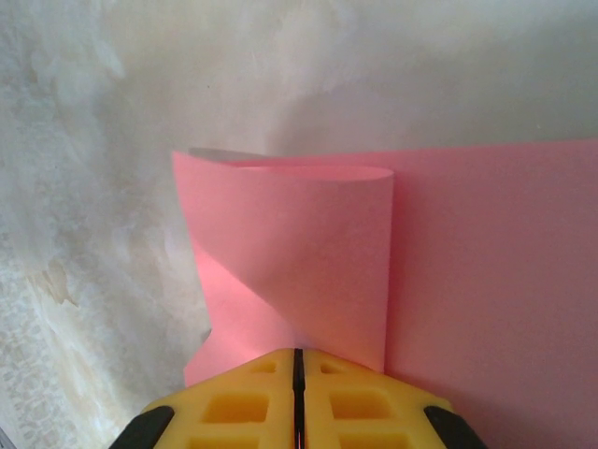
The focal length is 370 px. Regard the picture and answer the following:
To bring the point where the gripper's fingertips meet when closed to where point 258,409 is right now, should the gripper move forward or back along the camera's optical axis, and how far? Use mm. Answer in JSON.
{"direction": "back", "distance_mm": 21}

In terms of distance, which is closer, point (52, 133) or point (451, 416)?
point (451, 416)

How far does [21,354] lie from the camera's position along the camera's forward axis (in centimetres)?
32.4

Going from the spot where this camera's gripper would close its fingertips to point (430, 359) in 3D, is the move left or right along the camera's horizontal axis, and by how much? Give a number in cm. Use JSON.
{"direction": "right", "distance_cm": 2.5}

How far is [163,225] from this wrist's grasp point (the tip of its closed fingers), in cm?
6.3

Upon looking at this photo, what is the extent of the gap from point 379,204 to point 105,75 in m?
0.103

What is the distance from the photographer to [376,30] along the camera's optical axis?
0.062 metres

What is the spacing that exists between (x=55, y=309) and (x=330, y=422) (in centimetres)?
22.3

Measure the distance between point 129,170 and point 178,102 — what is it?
0.039 metres

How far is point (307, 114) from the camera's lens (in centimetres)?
7.5

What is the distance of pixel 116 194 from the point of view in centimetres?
13.4

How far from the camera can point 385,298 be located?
7.2 centimetres

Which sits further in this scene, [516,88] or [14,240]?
[14,240]

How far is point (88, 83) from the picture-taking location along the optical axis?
12.6cm

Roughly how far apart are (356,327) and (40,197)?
18.5 cm

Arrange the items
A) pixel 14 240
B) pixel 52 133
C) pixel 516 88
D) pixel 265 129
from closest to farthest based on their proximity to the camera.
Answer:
pixel 516 88, pixel 265 129, pixel 52 133, pixel 14 240

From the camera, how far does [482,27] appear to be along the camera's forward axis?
0.053m

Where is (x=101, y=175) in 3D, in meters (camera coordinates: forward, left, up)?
(0.138, 0.075, 0.020)

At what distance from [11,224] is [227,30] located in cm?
23.0

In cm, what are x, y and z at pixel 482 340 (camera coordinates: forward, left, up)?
(6.3, -3.2, -1.9)

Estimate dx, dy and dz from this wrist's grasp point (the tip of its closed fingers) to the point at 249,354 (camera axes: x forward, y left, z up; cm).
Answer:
(1.2, 1.5, -0.1)

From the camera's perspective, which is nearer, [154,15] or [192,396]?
[192,396]

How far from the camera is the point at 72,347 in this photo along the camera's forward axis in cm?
22.0

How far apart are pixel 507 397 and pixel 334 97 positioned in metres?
0.062

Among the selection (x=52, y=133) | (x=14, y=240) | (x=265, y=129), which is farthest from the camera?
(x=14, y=240)

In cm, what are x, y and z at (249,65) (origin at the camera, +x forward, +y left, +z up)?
(8.0, 1.1, 3.6)

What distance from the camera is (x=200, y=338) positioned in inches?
4.86
